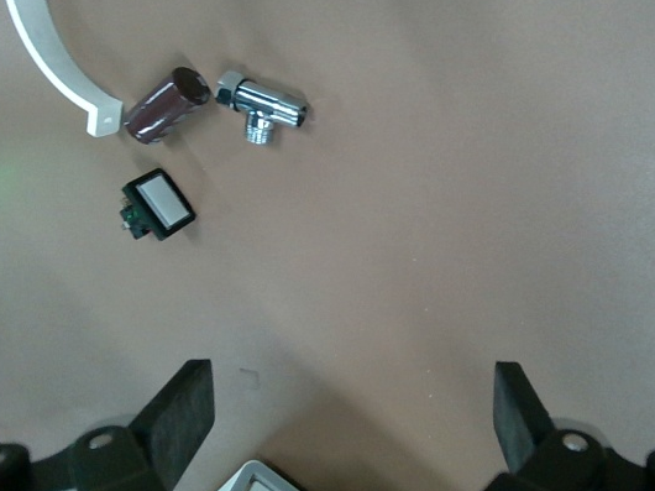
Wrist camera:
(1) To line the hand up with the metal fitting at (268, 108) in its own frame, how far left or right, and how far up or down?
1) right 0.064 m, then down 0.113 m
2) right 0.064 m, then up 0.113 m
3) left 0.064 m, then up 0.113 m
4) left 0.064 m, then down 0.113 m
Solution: 3
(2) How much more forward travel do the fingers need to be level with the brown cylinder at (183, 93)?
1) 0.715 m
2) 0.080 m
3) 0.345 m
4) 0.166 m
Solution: 4
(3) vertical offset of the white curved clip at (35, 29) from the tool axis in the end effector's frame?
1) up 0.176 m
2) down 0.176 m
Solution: 1
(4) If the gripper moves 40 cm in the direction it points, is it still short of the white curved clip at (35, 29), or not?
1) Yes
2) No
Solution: 2
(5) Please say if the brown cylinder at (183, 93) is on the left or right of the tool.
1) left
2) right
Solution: 1
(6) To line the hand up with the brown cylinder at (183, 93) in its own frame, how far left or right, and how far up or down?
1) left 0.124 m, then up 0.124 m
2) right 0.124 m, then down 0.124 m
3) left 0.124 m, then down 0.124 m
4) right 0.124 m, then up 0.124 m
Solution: 1
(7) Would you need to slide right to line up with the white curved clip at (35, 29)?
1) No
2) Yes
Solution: 1
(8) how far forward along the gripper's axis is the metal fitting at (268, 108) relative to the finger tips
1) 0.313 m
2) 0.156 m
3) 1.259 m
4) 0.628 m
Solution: 2
